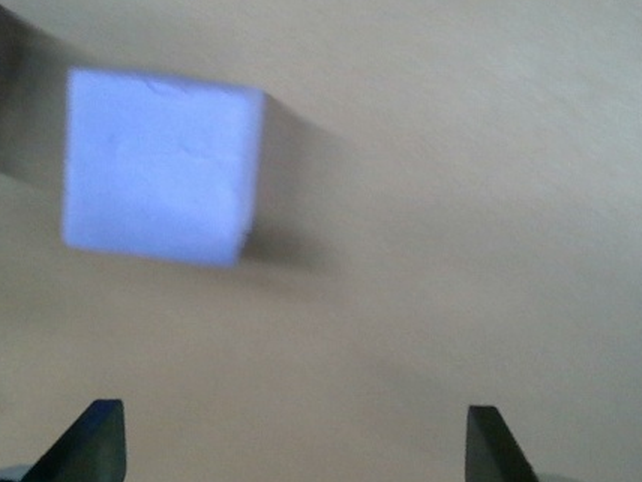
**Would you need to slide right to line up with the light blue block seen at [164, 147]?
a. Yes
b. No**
b

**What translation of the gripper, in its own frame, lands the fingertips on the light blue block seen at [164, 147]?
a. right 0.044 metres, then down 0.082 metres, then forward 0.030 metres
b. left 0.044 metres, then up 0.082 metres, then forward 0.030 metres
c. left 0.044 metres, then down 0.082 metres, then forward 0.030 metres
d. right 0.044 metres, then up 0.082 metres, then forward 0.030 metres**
b

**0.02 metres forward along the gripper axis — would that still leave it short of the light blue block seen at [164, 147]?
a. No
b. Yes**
b

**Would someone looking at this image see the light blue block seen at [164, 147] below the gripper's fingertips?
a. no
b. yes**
a

